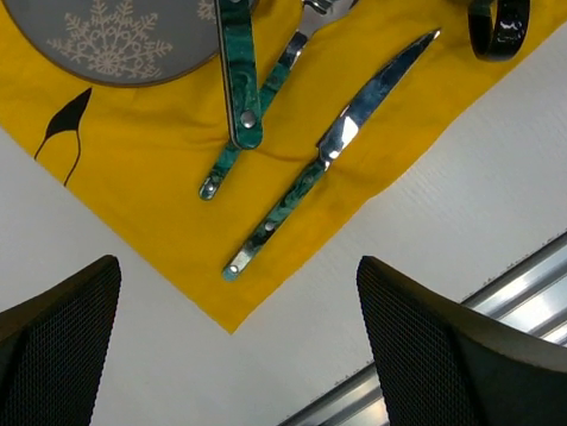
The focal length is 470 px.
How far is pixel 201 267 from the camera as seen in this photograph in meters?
0.369

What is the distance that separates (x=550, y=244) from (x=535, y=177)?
5.0 centimetres

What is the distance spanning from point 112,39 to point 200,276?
191 mm

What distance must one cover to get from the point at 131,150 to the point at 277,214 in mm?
123

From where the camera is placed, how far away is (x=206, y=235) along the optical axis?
36.4 cm

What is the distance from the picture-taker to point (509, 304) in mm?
353

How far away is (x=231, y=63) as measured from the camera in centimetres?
17.2

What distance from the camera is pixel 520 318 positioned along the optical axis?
35.5 cm

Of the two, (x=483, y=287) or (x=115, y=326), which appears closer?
(x=483, y=287)

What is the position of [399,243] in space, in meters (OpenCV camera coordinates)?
(0.086, 0.022, 0.354)

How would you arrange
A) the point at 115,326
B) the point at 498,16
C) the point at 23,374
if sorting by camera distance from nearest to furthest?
the point at 23,374
the point at 498,16
the point at 115,326

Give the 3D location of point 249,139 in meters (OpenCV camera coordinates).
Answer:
(-0.013, -0.028, 0.179)

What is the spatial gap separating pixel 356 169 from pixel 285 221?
0.212 feet

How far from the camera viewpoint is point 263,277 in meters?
0.368

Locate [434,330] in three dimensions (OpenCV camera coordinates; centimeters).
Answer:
(2.9, 2.3, 9.3)

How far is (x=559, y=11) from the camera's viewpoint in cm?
30.3

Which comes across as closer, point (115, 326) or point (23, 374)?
point (23, 374)

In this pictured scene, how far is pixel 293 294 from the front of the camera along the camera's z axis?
1.223 feet

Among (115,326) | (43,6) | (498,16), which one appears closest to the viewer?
(498,16)

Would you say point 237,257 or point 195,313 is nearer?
point 237,257

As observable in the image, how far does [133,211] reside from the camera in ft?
1.196

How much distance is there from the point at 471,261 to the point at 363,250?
0.078 meters

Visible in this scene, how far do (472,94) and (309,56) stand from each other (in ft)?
0.367
